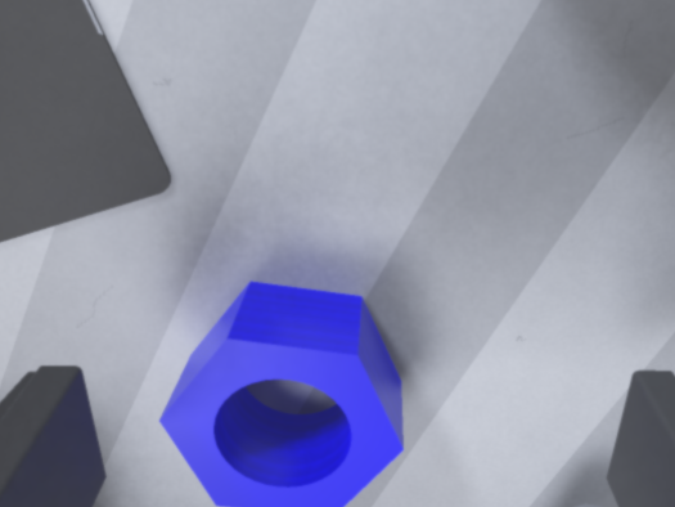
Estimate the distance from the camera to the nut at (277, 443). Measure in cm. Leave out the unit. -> 13.3
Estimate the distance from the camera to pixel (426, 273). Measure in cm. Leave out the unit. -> 12.4
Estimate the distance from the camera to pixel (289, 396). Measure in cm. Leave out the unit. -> 13.9
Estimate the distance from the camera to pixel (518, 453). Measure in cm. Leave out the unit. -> 14.2
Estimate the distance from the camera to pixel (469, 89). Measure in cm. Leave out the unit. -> 10.7
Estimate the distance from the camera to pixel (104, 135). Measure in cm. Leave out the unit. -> 11.5
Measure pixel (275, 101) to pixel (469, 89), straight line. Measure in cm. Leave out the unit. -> 3.4
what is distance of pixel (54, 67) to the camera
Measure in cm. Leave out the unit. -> 11.0
